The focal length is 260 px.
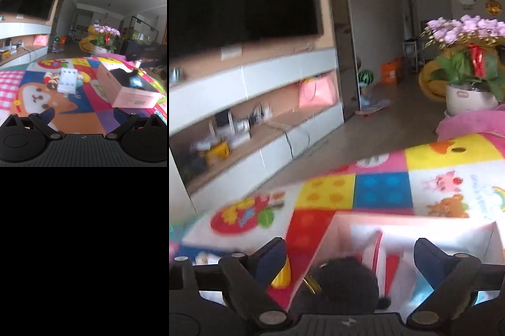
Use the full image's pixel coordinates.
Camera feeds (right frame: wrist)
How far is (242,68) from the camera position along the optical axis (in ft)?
4.401

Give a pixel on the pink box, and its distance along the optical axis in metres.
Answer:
(415, 224), 0.275 metres

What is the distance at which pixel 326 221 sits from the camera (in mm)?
385

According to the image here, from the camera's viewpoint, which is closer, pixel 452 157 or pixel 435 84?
pixel 452 157

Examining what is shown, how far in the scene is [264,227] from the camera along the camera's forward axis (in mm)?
389

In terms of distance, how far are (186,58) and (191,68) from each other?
0.087m

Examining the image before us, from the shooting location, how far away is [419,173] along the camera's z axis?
448 millimetres

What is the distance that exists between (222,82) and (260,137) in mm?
499

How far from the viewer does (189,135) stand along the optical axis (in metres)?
1.342

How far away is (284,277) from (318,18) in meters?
2.240

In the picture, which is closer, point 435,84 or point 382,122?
point 435,84

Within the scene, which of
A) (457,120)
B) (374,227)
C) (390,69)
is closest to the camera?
(374,227)

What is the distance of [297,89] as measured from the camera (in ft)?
7.164

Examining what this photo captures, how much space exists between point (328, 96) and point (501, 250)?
6.897 ft

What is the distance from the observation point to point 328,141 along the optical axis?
80.43 inches

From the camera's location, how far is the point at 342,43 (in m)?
2.297

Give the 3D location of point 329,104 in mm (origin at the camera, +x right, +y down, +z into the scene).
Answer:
(-69, -555, 2211)

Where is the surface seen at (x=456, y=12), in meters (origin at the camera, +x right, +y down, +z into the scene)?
(2.340, -3.166, 4.101)
